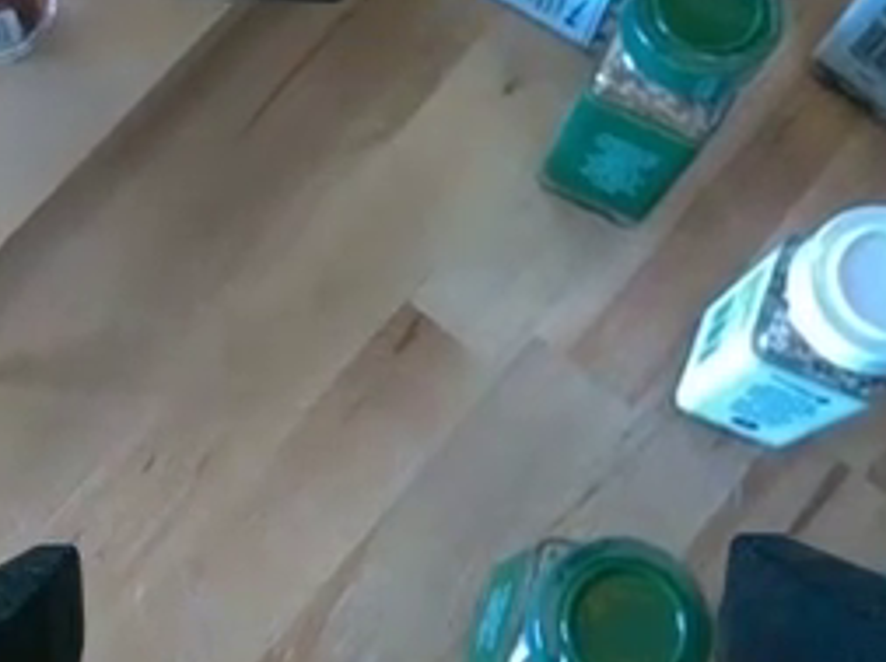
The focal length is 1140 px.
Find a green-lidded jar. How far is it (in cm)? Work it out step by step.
Location: (705, 12)
Endpoints: (610, 50), (726, 115)
Span in pixels = √((726 - 610)² + (115 - 50)²) = 133 px
Physical span ≈ 4.0 cm
Distance from the camera = focal length · physical span / span in pixels = 1140 · 4.0 / 133 = 34.3 cm
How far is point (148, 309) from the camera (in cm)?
41.6
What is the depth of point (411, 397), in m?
0.409
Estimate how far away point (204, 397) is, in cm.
40.8
